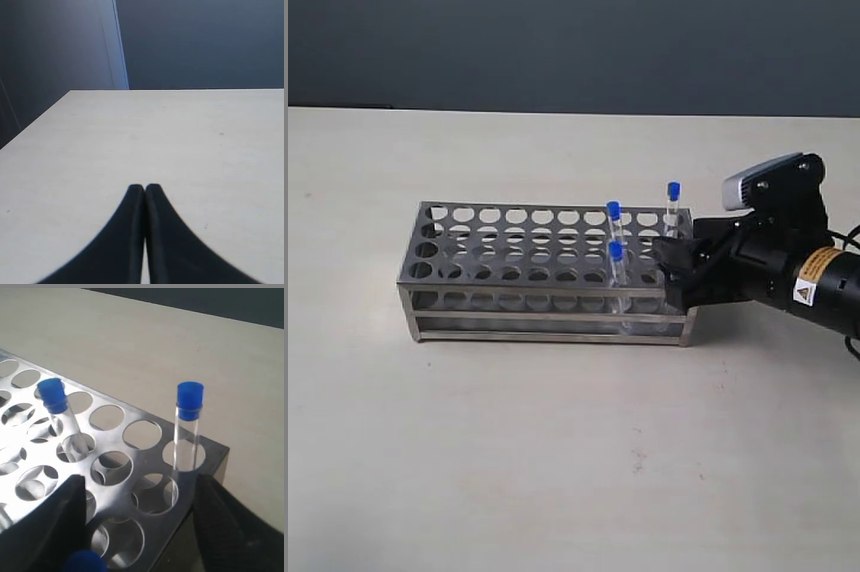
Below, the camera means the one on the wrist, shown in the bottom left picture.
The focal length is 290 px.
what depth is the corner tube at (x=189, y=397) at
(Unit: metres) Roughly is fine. 0.12 metres
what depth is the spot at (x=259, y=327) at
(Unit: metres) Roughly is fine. 0.40 metres
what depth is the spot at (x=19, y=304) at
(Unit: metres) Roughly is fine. 0.54 metres
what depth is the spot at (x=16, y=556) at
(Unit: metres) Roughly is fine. 0.06 metres
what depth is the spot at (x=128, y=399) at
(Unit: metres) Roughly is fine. 0.32 metres
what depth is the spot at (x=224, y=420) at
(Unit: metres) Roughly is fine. 0.28 metres
